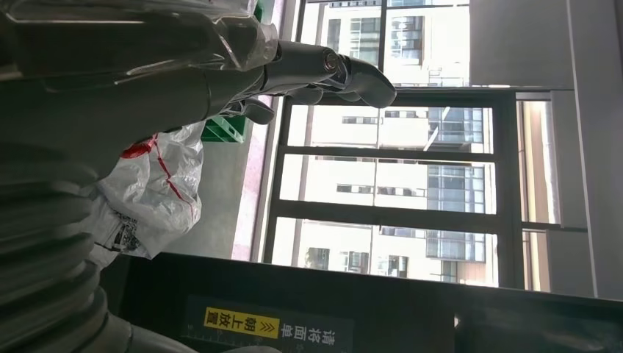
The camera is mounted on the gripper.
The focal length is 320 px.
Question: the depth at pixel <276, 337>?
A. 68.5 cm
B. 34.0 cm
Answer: B

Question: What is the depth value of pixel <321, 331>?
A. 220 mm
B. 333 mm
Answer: B

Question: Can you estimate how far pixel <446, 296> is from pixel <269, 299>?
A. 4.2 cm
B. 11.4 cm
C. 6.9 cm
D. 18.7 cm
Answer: D

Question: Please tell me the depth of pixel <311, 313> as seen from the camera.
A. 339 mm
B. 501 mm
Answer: A

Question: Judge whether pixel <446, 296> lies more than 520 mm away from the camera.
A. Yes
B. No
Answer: B

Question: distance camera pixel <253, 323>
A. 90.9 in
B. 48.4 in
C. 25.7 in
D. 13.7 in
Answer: D

